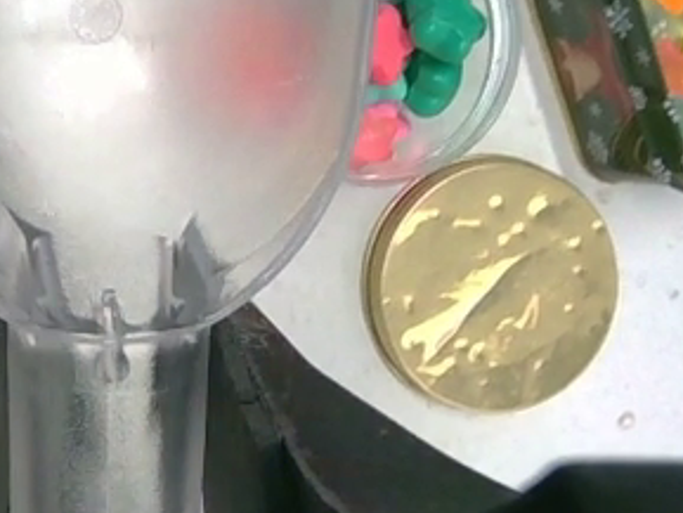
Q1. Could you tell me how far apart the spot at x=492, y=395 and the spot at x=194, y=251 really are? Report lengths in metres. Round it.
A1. 0.25 metres

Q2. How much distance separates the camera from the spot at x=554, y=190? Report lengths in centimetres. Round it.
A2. 35 centimetres

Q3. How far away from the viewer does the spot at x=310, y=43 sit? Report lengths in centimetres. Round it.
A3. 12 centimetres

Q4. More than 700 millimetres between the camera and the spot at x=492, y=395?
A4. no

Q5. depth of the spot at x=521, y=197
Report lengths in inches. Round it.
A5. 14 inches

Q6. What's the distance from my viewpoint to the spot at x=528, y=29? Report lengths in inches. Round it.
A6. 14 inches

